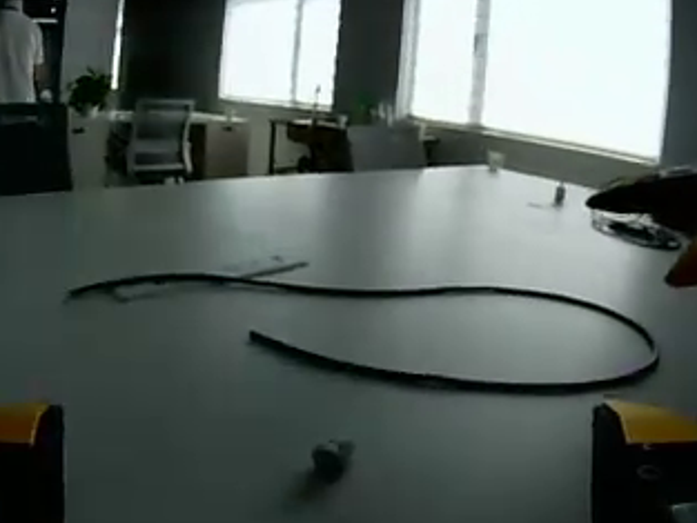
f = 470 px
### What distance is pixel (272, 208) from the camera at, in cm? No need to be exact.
~102 centimetres

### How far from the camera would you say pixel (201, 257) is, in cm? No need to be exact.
~69 centimetres

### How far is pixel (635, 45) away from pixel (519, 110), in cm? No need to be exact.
~83 centimetres

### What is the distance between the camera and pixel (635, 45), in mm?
~1956 millimetres

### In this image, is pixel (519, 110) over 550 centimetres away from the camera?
No

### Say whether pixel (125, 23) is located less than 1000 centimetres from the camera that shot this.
Yes

